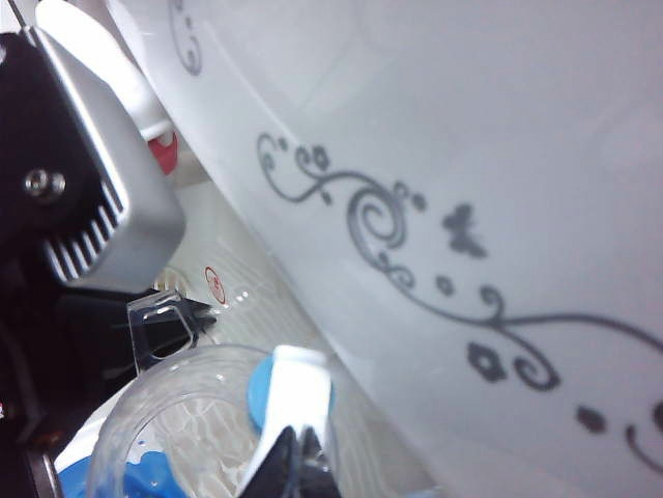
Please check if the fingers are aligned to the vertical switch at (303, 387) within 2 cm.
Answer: yes
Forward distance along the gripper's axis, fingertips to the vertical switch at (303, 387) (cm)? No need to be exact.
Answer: 2 cm ahead.
